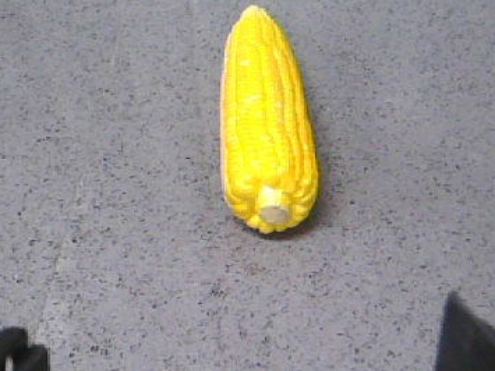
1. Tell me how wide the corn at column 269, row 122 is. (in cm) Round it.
5
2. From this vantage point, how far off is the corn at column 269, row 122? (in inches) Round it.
14
